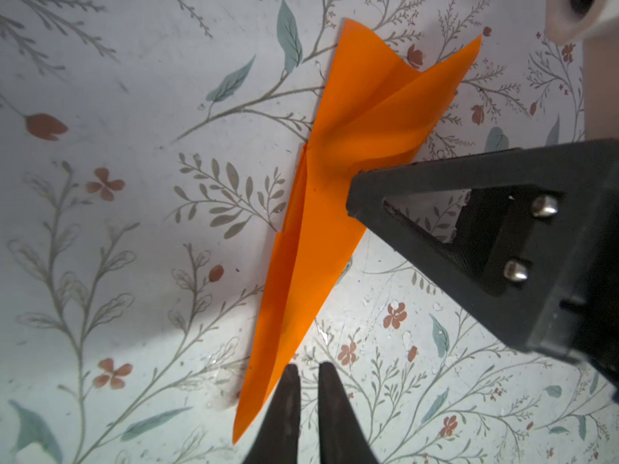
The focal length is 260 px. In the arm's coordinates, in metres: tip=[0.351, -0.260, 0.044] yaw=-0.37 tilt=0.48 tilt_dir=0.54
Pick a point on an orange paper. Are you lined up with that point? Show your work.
Orange paper: at (384, 105)
Going straight down, the gripper lands at: (285, 329)
Error right in the image ~ 0.054 m
Error up in the image ~ 0.108 m
Image right, in the arm's axes = (cos(yaw), sin(yaw)) = (cos(-0.37), sin(-0.37)) = (0.932, -0.362)
Image up, in the arm's axes = (-sin(yaw), cos(yaw)) = (0.362, 0.932)
Move = error right * image right + error up * image up = 0.054 * (0.932, -0.362) + 0.108 * (0.362, 0.932) = (0.089, 0.081) m
Goal = tip + move = (0.351, -0.260) + (0.089, 0.081) = (0.440, -0.179) m
Length of the move = sqrt(0.089**2 + 0.081**2) = 0.120 m
Lined up (within 0.02 m)? 0.120 >= 0.02, so no
